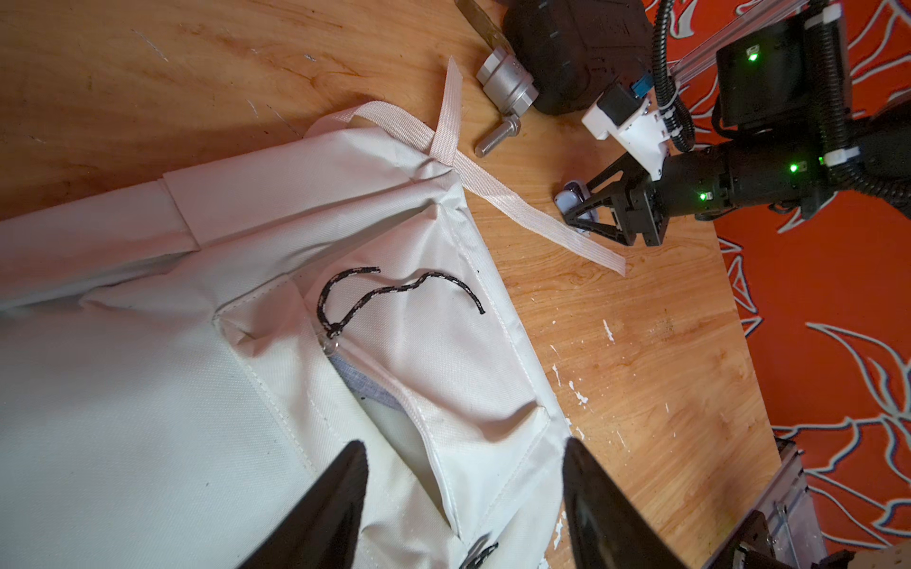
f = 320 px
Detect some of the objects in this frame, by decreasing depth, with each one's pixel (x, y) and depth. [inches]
- metal bolt: [510, 126], 14.0 in
- black plastic case: [573, 51], 14.0 in
- metal cylinder: [504, 80], 13.3 in
- gray cloth: [362, 386], 7.0 in
- white fabric bag: [183, 354], 6.0 in

